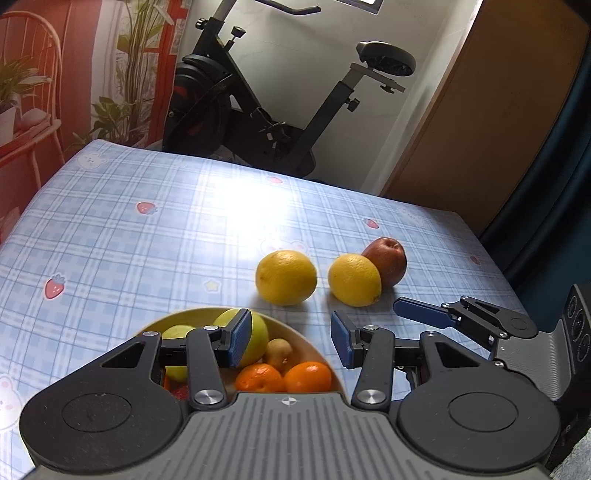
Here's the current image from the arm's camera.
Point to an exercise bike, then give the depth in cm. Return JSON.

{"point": [258, 110], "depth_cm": 71}

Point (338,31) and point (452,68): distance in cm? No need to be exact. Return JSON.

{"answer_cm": 67}

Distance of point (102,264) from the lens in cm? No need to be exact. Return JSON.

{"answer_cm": 22}

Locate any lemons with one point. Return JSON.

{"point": [286, 277]}

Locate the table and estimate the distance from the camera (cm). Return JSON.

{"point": [147, 240], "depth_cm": 26}

